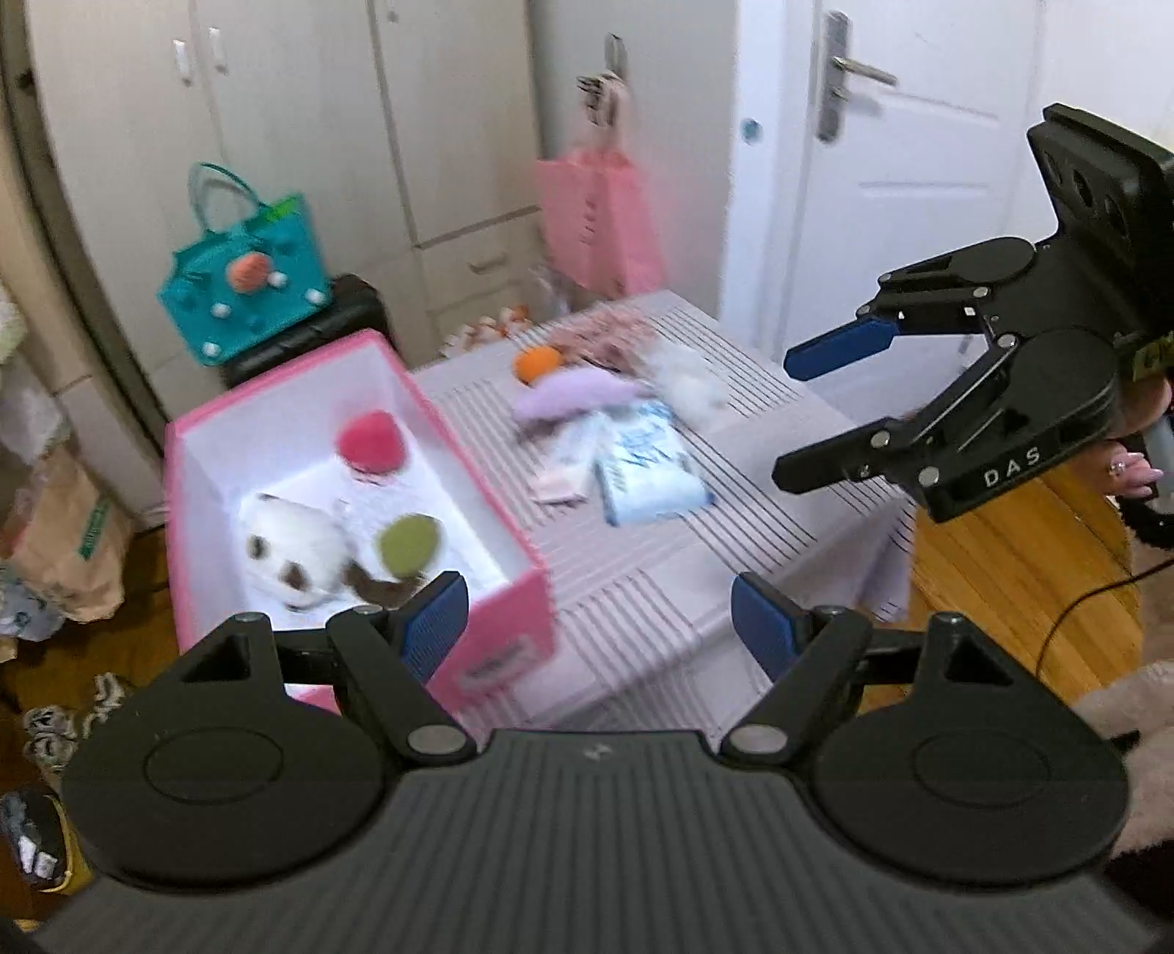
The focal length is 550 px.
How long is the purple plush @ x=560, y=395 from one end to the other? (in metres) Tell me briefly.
My estimate is 0.094 metres.
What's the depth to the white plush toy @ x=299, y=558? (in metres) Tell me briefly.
I'd say 0.331 metres.
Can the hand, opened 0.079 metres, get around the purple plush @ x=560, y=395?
Yes
